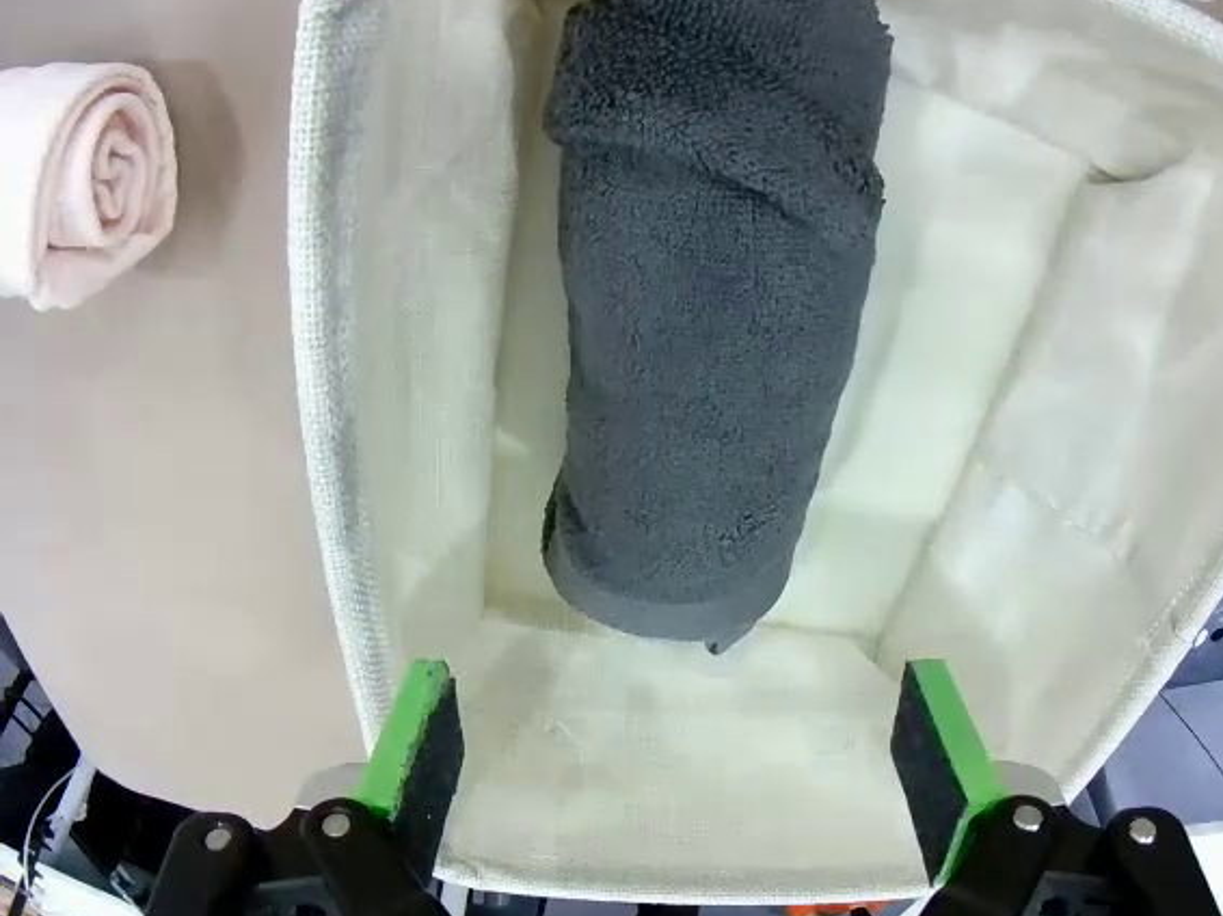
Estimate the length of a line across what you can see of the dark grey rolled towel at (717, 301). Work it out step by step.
Physical size: about 7.1 cm
Edge pixels: (568, 293), (861, 309)
Size in pixels = sqrt((861 - 568)^2 + (309 - 293)^2) = 293 px
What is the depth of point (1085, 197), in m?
0.222
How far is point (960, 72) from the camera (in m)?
0.198
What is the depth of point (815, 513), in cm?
30.9
